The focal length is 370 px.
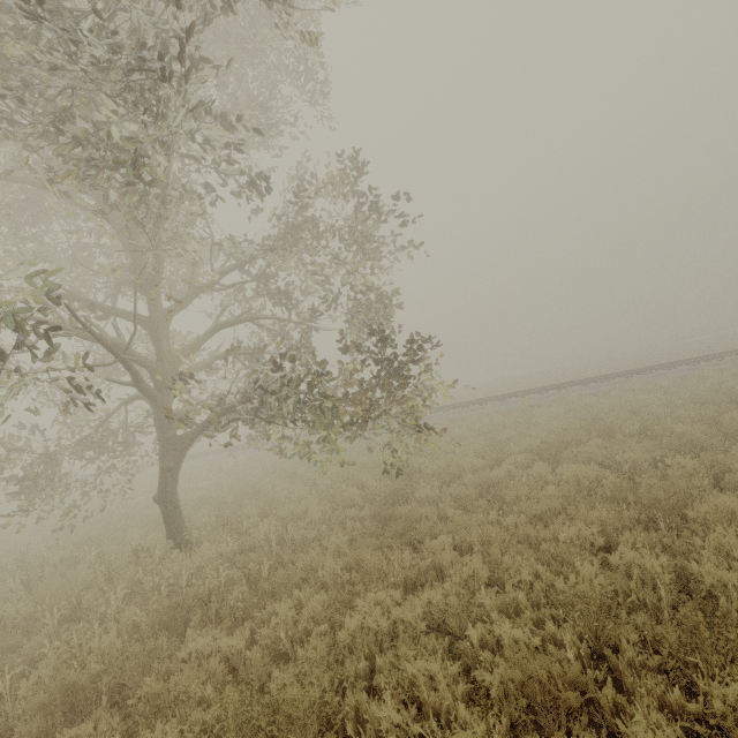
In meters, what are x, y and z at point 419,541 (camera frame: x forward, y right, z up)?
(7.25, 0.99, -3.39)

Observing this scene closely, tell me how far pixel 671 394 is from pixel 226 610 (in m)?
16.7

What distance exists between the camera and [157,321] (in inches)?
352

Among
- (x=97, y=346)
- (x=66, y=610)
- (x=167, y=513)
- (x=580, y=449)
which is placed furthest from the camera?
(x=97, y=346)

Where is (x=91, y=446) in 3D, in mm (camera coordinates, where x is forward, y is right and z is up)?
(10992, -8261, -2319)

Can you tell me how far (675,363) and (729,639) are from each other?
21.3 meters

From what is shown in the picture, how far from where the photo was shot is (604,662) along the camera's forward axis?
371cm

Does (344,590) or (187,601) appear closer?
(344,590)

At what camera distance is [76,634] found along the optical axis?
16.3 ft

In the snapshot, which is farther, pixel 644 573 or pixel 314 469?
pixel 314 469

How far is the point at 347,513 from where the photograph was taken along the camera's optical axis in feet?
28.3

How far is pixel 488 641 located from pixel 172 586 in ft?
18.4

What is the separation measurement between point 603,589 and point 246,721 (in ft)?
12.9

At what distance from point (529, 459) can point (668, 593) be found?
5.63 m

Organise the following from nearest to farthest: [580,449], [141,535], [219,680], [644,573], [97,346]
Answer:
[219,680], [644,573], [580,449], [141,535], [97,346]

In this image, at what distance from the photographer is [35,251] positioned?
10258mm

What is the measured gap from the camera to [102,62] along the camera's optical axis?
363 centimetres

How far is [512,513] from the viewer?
22.8 feet

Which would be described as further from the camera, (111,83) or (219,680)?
(219,680)

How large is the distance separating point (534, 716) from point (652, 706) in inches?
34.6

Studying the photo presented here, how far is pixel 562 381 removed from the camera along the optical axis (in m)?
27.2

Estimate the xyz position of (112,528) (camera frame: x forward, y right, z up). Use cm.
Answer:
(1174, -816, -508)
